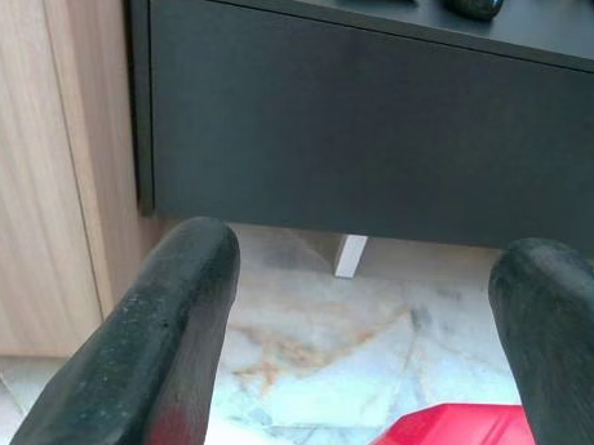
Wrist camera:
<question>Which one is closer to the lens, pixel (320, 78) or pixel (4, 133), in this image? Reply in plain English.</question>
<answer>Pixel (4, 133), by the look of it.</answer>
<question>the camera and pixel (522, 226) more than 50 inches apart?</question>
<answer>No.</answer>
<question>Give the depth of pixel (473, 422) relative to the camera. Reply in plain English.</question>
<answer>Maybe 14.9 inches.</answer>
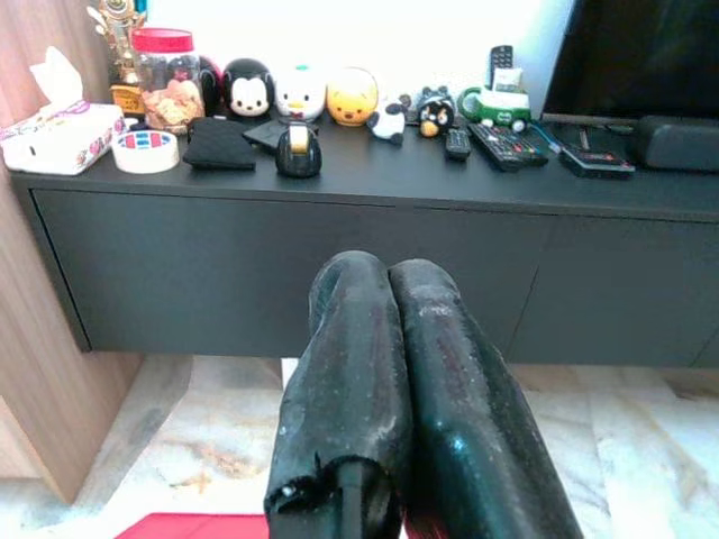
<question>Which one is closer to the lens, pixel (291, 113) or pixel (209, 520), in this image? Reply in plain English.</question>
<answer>Pixel (209, 520), by the look of it.</answer>
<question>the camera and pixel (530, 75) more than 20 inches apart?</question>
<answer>Yes.</answer>
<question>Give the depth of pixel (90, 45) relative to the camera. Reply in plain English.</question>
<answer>Maybe 32.0 inches.</answer>
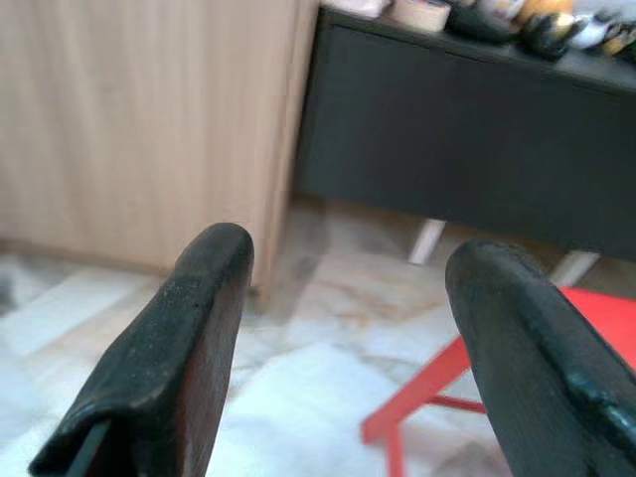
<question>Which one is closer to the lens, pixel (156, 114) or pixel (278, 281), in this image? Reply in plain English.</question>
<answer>Pixel (156, 114), by the look of it.</answer>
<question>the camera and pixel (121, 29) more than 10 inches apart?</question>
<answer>Yes.</answer>
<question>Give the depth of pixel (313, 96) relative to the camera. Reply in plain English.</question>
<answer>Maybe 27.6 inches.</answer>
